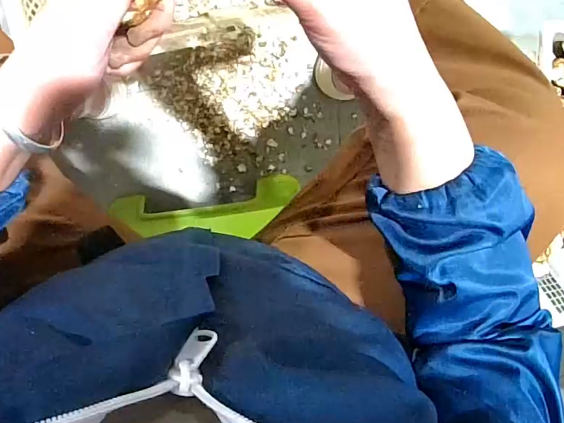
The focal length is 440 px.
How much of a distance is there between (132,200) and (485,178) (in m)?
0.696

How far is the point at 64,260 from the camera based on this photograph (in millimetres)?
342

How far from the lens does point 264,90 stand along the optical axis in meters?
0.756

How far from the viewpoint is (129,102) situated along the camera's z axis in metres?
0.742

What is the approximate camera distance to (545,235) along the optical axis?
0.312 m

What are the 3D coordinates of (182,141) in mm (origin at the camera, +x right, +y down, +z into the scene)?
(-179, -129, 785)

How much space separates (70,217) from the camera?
419 millimetres

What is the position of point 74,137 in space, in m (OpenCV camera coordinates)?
(-0.385, -0.145, 0.761)

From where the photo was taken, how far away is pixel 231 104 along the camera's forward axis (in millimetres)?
760

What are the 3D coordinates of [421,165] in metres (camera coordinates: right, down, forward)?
(0.079, -0.026, 0.239)

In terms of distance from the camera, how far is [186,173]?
0.812 metres

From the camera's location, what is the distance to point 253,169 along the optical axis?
32.42 inches

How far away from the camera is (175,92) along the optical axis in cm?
73.9
